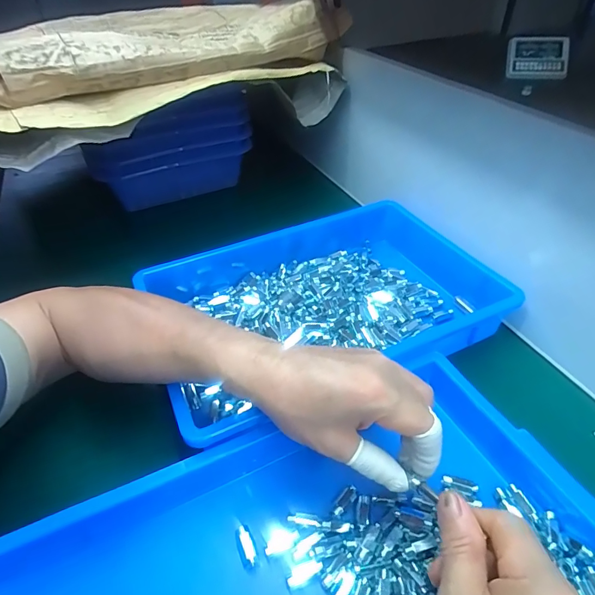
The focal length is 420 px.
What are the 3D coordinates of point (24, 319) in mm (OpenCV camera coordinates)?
(-227, 18, 346)

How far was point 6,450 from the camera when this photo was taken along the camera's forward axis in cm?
36.7

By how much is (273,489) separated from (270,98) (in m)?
0.660

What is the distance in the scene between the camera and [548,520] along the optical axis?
30.7 centimetres

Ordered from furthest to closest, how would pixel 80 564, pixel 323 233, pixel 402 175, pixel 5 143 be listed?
pixel 402 175
pixel 323 233
pixel 5 143
pixel 80 564

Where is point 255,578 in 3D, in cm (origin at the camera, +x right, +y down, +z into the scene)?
(-3.0, 20.5, 30.3)

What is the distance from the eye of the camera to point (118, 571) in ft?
1.029

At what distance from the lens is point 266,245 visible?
529 mm

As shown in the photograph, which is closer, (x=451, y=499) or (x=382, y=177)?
(x=451, y=499)

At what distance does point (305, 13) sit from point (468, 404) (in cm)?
54.4

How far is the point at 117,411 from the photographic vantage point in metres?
0.398

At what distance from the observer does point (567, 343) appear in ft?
1.409

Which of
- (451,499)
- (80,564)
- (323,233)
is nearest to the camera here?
(451,499)

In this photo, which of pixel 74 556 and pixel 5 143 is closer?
pixel 74 556

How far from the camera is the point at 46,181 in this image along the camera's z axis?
835 millimetres

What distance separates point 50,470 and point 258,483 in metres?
0.189

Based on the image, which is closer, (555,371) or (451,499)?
(451,499)

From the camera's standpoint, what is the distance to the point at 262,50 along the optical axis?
532mm

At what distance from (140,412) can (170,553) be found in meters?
0.128

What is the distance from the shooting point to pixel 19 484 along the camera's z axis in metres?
0.361

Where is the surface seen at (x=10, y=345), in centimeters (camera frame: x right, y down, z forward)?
(-21.3, 3.6, 30.9)

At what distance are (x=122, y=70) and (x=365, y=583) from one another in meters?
0.535

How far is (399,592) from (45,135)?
524 millimetres
